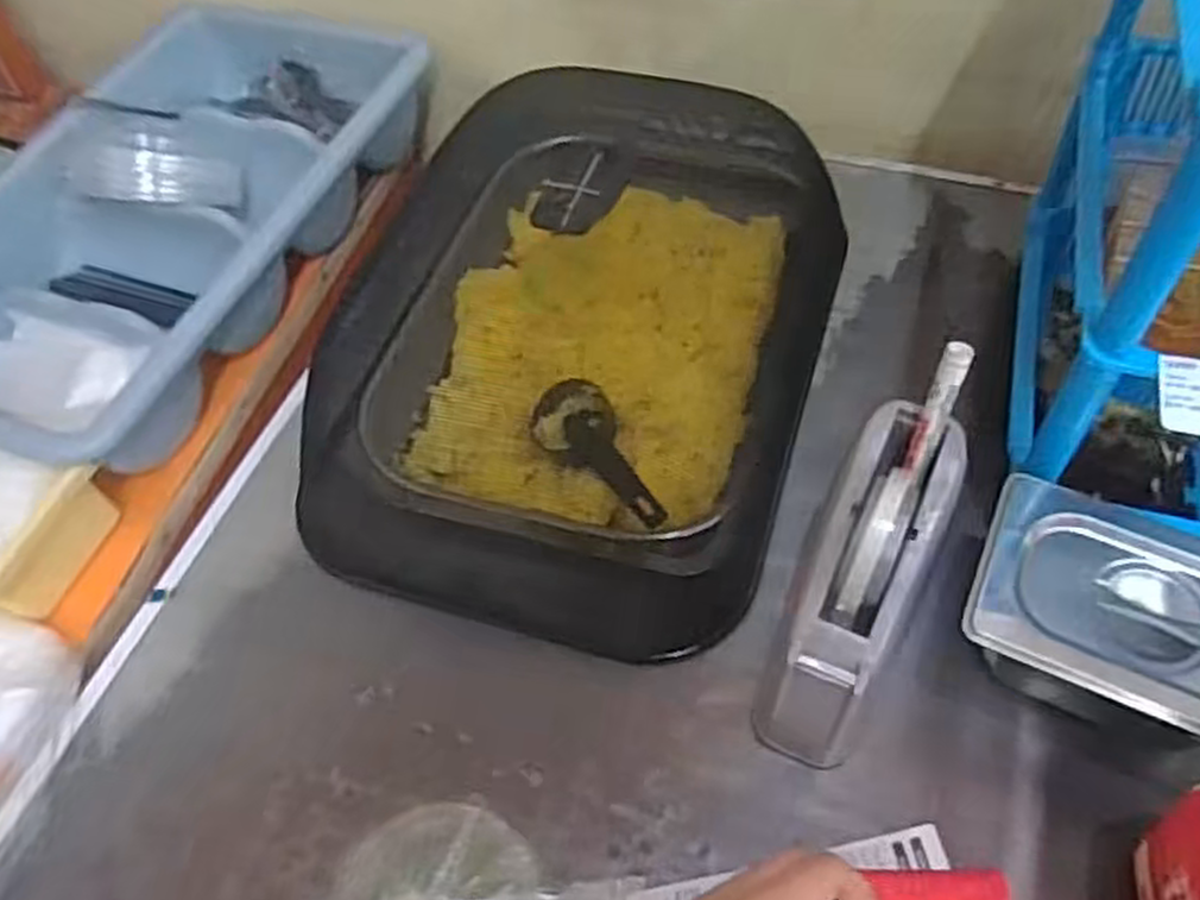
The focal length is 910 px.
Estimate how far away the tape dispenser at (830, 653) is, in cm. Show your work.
Edges: (920, 408), (770, 749)
Actual size ≈ 21.4 cm
Size in the image = sqrt((920 - 770)^2 + (749 - 408)^2) = 373 px
Distance from the camera = focal length * actual size / size in the image = 910 * 21.4 / 373 = 52.2 cm
